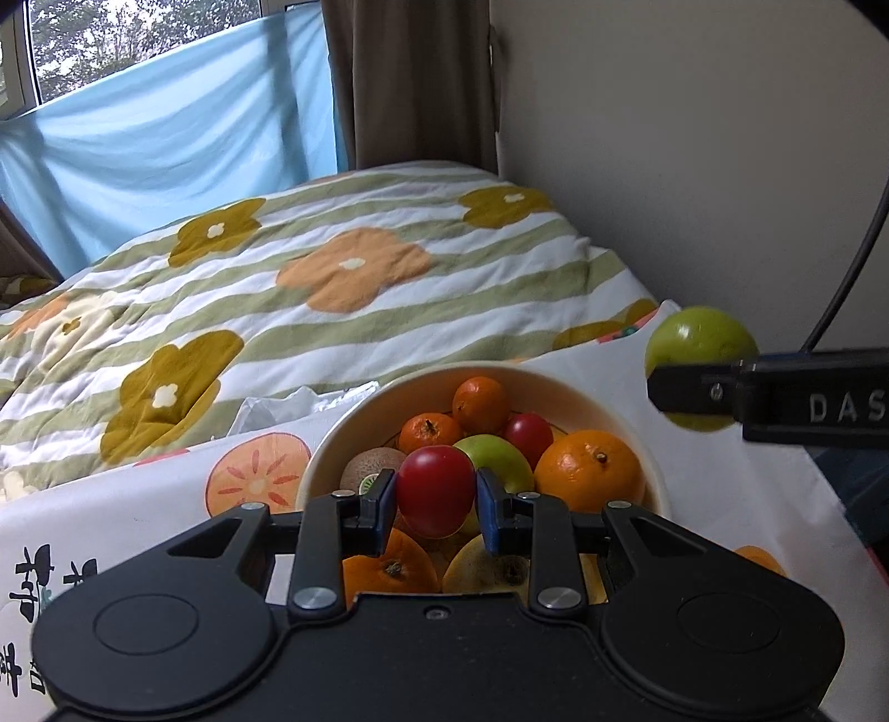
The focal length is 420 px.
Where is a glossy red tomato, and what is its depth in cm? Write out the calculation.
Position in the image: (436, 477)
Edges: (435, 445), (435, 538)
Size in pixels = 538 - 445 = 93 px
Real size ≈ 3.3 cm
Distance from the camera = focal length * real size / size in pixels = 420 * 3.3 / 93 = 14.9 cm
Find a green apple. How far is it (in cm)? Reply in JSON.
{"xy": [699, 334], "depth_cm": 14.2}
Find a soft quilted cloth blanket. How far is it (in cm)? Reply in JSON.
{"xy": [347, 279], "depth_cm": 71.7}
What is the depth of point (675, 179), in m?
0.667
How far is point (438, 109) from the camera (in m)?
1.148
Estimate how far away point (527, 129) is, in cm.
105.1
